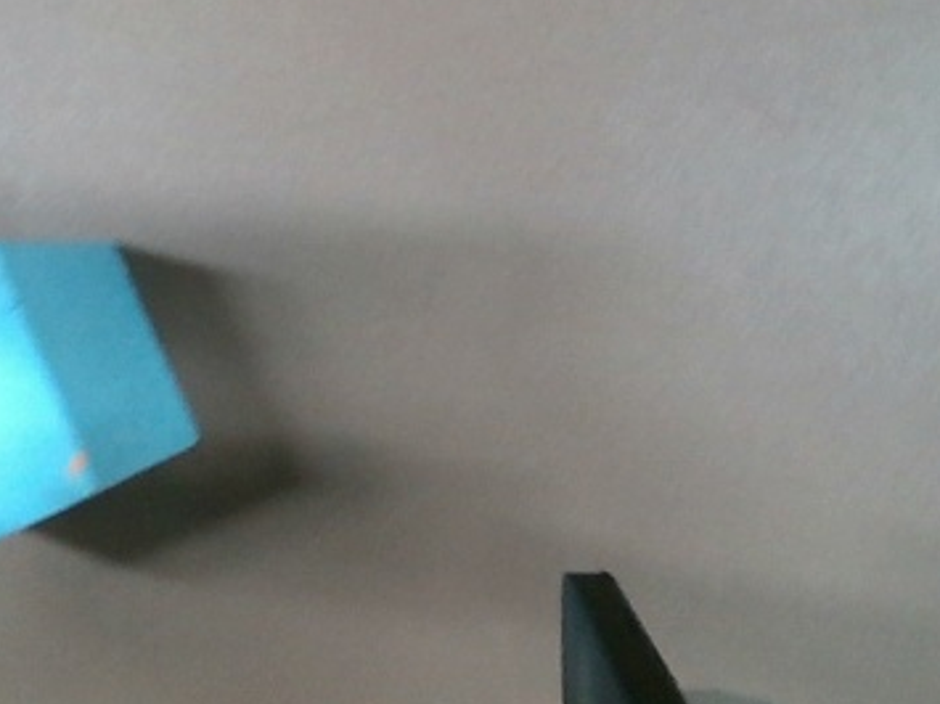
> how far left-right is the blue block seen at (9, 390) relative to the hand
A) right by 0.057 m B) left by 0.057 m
B) left by 0.057 m
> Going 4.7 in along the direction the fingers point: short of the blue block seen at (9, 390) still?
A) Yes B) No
B) No
